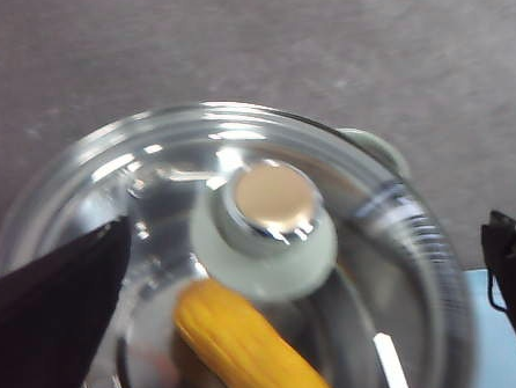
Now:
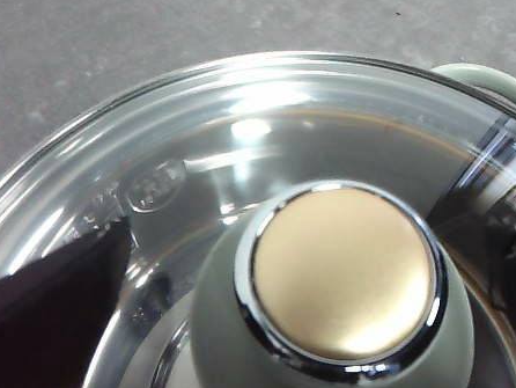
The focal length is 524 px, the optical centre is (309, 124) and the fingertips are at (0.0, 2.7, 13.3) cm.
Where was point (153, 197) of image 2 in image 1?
[145, 188]
